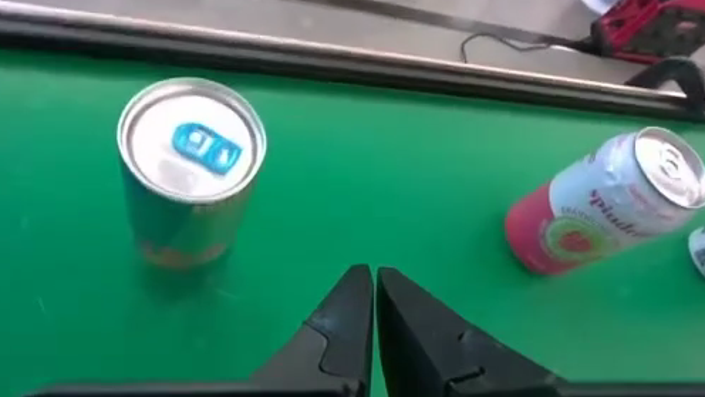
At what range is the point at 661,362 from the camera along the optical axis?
14.30 inches

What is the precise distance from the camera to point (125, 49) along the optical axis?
31.1 centimetres

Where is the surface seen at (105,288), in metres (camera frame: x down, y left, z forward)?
(0.050, 0.138, 0.249)

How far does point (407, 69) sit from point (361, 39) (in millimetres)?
1231

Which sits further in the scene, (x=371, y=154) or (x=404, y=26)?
(x=404, y=26)

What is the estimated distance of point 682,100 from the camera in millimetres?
515

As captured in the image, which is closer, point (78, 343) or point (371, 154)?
point (78, 343)

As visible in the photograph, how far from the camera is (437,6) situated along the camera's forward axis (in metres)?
1.734

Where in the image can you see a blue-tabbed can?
(191, 170)

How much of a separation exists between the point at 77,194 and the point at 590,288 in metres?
0.374

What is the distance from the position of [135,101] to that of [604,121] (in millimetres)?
449

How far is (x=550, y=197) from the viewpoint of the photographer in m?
0.316

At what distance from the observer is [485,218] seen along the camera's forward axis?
36.1cm

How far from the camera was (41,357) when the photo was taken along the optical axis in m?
0.225

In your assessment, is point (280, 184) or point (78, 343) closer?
point (78, 343)

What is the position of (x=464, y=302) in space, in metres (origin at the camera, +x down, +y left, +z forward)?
(0.073, -0.077, 0.324)

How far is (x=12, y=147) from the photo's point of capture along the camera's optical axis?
10.38 inches

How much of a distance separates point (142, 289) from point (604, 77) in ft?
6.821
